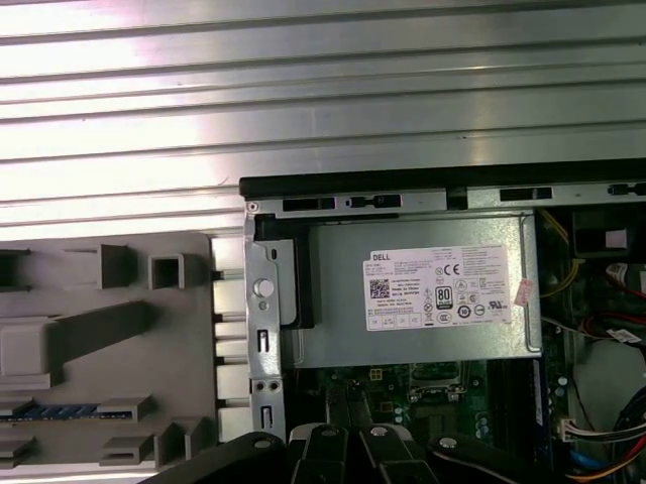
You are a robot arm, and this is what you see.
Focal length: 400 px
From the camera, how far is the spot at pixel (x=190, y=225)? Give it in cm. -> Roughly 37.6 centimeters from the viewpoint.
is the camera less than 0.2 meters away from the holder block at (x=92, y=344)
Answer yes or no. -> No
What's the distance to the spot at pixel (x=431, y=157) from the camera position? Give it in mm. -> That's 374 millimeters.
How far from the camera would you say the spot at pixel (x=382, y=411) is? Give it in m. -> 0.346 meters.
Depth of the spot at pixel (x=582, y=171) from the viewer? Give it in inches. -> 7.9 inches or so.
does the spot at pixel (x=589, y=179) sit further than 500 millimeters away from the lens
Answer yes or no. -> No
